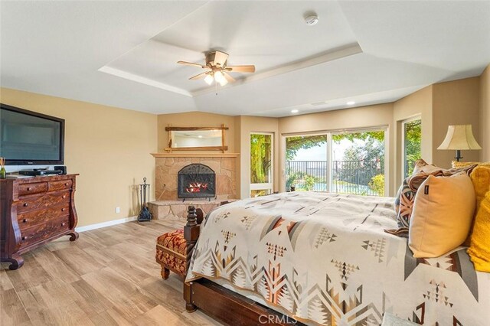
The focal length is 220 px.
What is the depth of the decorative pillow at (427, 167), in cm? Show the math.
Opposite edges: (412, 171), (443, 168)
Actual span: about 26.4 cm
Span in pixels = sqrt((443 - 412)^2 + (171 - 168)^2) = 31 px
Distance from the camera = focal length * actual span / span in pixels = 220 * 26.4 / 31 = 187.4 cm
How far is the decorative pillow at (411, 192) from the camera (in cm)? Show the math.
Opposite edges: (437, 169), (398, 227)
Actual span: about 42.2 cm
Span in pixels = sqrt((437 - 398)^2 + (227 - 169)^2) = 70 px
Distance from the camera = focal length * actual span / span in pixels = 220 * 42.2 / 70 = 132.6 cm
